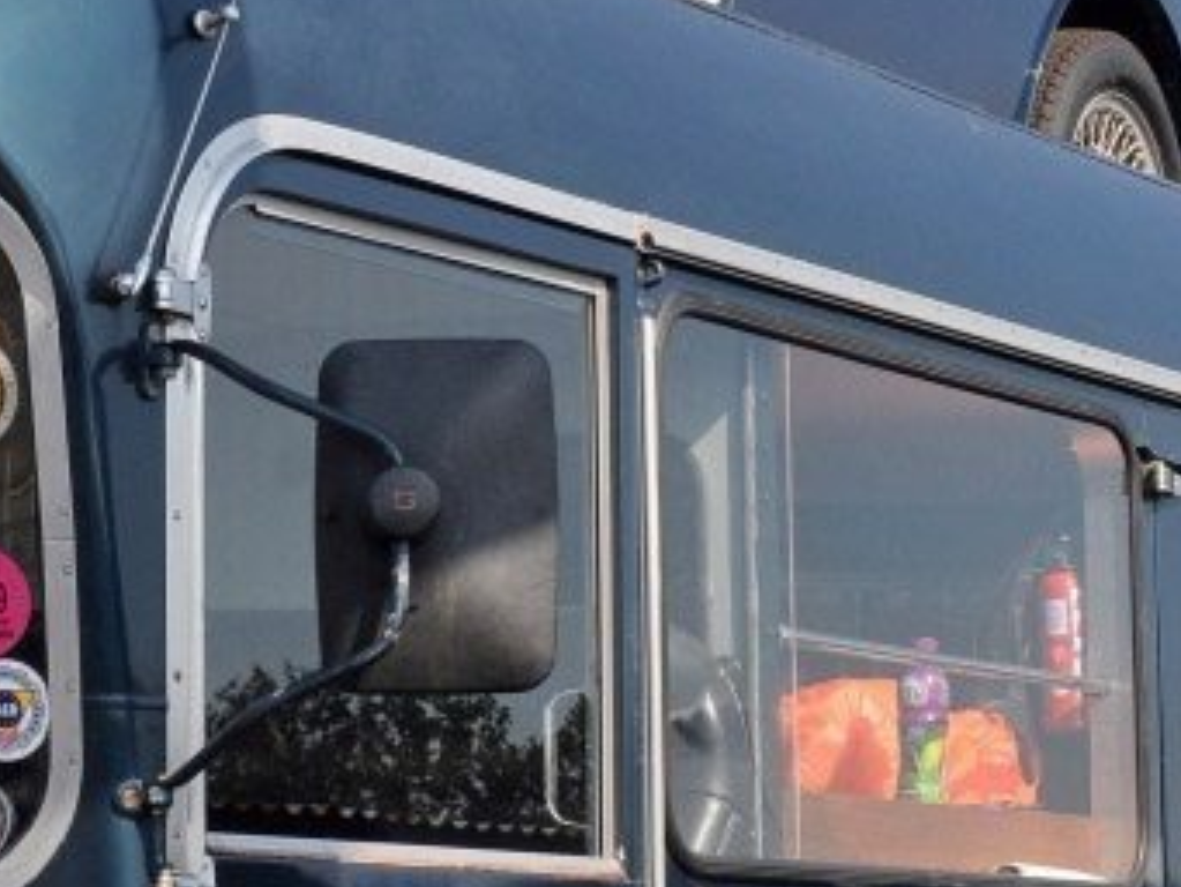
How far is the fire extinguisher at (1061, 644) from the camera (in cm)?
559.8
